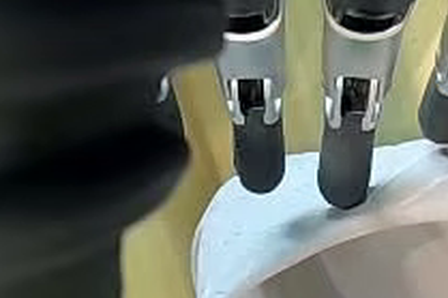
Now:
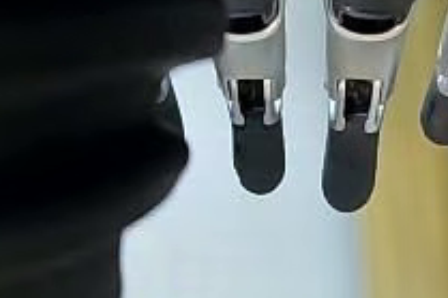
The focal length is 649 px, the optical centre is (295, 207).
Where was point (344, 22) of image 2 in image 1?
on the gripper
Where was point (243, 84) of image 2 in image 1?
on the gripper
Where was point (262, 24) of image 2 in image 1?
on the gripper
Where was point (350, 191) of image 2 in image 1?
on the gripper
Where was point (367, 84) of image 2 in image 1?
on the gripper
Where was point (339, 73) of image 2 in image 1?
on the gripper
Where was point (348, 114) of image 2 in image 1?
on the gripper
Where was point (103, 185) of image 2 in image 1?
on the gripper
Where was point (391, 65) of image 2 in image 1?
on the gripper
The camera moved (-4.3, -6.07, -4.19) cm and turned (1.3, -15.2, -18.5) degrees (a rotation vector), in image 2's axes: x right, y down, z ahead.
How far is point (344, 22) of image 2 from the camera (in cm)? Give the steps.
Same point in image 1: it moves with the camera, so can't triangulate
Estimated depth ≈ 12.0 cm
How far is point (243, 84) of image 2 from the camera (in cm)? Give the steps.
Same point in image 1: it moves with the camera, so can't triangulate
Estimated depth ≈ 14.0 cm
